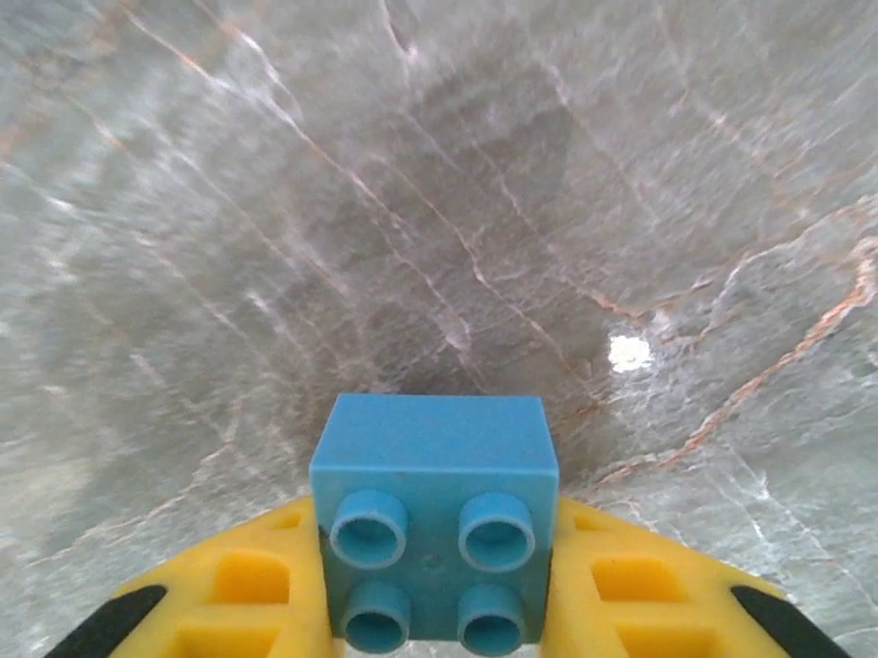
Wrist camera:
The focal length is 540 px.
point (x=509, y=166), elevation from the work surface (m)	0.000
